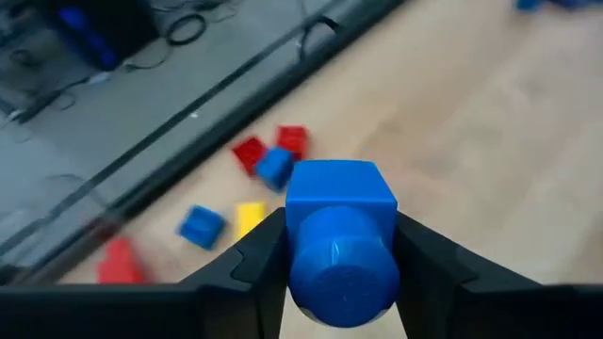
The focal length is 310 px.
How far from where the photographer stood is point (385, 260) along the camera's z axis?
0.070 metres

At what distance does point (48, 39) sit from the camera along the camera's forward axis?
7.165 ft

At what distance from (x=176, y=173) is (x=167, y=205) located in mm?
35

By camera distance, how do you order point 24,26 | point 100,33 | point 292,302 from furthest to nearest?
point 24,26 → point 100,33 → point 292,302

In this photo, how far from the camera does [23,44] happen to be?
2126 millimetres

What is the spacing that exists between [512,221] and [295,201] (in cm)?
23.8

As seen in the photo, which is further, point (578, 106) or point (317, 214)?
point (578, 106)

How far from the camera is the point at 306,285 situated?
0.225 ft

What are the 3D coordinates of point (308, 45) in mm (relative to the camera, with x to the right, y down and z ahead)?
(6, -168, 404)

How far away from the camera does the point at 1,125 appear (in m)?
1.914

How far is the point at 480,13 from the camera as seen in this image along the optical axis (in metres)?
0.379

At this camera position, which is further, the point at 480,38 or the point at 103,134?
the point at 103,134

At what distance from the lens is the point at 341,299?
0.228 feet

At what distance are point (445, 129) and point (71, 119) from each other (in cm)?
218.1

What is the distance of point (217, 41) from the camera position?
1.936 metres

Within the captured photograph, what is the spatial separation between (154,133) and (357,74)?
152.2cm

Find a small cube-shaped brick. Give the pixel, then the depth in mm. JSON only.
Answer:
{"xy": [339, 200], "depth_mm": 83}

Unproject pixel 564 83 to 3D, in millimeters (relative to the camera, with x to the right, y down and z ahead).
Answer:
(263, -90, 305)
